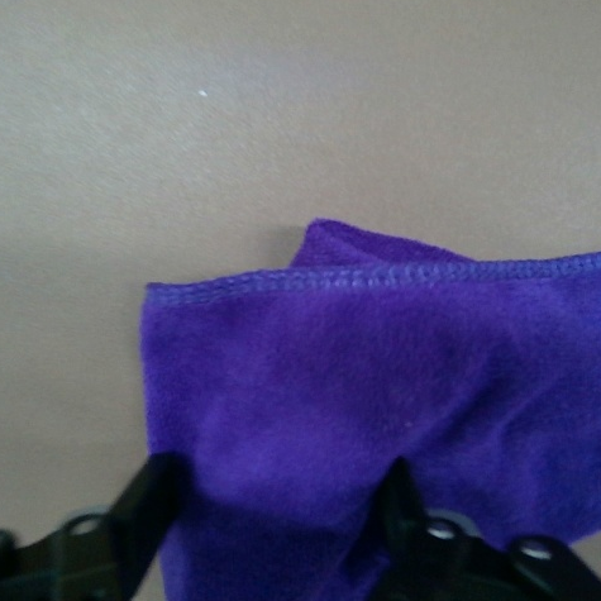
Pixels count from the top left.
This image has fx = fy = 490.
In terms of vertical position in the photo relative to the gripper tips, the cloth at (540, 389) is further up.
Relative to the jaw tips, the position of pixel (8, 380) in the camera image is higher.
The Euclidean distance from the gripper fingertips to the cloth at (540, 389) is 0.087 meters.
